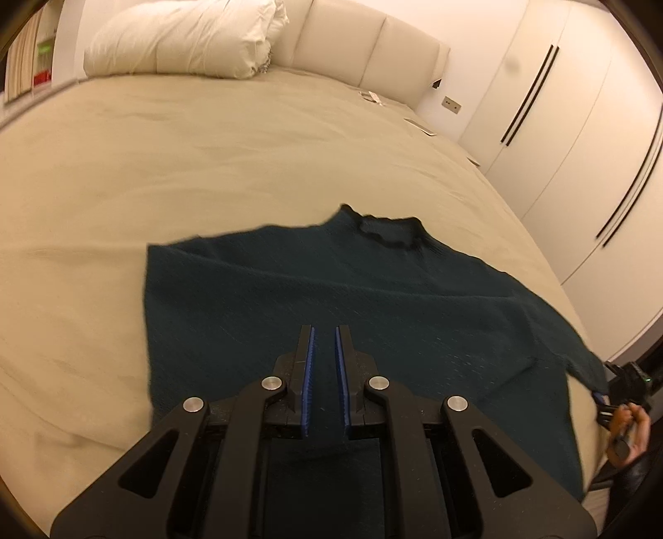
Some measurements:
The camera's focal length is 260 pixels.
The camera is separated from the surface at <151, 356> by 152 mm.
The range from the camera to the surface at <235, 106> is 531 mm.
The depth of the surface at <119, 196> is 237 mm.
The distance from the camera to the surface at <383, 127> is 807 mm.
